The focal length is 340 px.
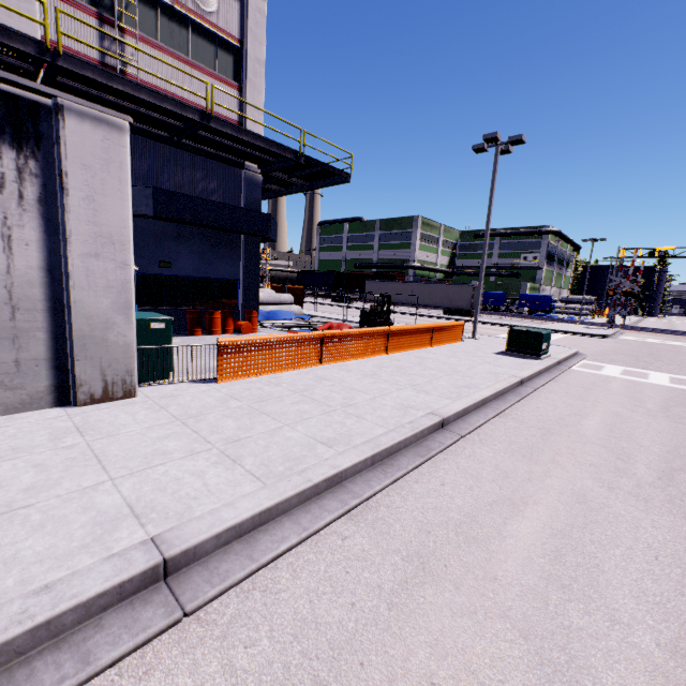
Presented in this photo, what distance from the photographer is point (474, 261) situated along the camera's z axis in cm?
6769

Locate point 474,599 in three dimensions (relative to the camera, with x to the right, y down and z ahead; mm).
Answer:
(1146, 2241, 2994)

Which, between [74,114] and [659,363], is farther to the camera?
[659,363]

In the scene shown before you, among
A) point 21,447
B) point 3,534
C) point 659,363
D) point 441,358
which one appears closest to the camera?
point 3,534

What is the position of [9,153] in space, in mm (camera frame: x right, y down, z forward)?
(-4875, -2762, 5008)

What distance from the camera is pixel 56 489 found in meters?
3.70

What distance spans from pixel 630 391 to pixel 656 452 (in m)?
5.36

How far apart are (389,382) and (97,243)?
6731 mm

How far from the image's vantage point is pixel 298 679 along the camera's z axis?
2307 mm

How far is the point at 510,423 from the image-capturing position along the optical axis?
7223mm

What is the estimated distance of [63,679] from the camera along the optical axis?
2160 millimetres

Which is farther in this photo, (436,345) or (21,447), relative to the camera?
(436,345)

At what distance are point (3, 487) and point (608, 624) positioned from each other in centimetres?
595

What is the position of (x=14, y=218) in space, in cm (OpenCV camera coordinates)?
(-493, -187, 515)

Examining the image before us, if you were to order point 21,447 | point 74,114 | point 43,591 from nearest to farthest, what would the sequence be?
point 43,591, point 21,447, point 74,114

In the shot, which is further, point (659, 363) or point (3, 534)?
point (659, 363)

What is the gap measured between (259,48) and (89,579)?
1991 cm

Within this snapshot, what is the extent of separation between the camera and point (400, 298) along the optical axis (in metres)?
43.0

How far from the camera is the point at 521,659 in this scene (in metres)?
2.52

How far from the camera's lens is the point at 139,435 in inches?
199

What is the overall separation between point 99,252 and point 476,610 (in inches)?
279

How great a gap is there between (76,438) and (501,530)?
18.6 feet

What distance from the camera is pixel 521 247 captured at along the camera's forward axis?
61.9 meters
